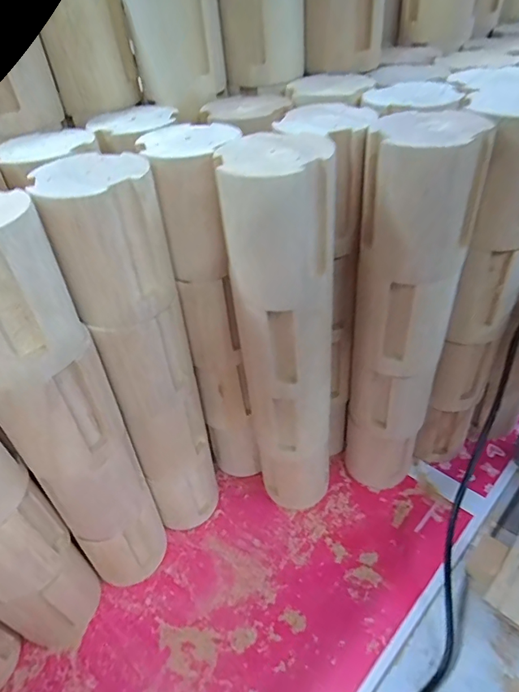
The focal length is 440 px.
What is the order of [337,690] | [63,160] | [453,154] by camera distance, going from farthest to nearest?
[337,690]
[63,160]
[453,154]

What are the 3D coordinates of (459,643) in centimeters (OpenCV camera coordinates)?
(18.3, 27.2, 40.5)

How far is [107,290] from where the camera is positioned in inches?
11.97

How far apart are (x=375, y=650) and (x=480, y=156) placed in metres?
0.424

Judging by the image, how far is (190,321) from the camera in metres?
0.389

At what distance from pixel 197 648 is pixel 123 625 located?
0.078 m

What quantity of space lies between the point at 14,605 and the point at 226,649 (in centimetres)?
19.5

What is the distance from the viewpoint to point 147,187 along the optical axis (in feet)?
0.929

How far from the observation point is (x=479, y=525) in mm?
490

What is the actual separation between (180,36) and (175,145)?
12.1 centimetres

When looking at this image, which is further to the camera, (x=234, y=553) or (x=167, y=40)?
(x=234, y=553)

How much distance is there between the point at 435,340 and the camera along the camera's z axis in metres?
0.392

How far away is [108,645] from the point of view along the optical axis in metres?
0.430

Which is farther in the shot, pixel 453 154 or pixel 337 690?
pixel 337 690

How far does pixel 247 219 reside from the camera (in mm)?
280

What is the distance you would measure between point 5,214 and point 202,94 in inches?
9.43

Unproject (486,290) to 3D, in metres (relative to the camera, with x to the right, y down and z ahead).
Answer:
(0.194, -0.048, 0.380)

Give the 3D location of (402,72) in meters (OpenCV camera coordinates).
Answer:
(0.140, -0.269, 0.436)

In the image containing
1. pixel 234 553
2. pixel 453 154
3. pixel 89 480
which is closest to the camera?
pixel 453 154

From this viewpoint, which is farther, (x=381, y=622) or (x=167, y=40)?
(x=381, y=622)

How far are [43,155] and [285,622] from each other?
1.507ft

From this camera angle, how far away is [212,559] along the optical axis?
488mm

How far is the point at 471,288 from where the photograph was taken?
0.378 meters
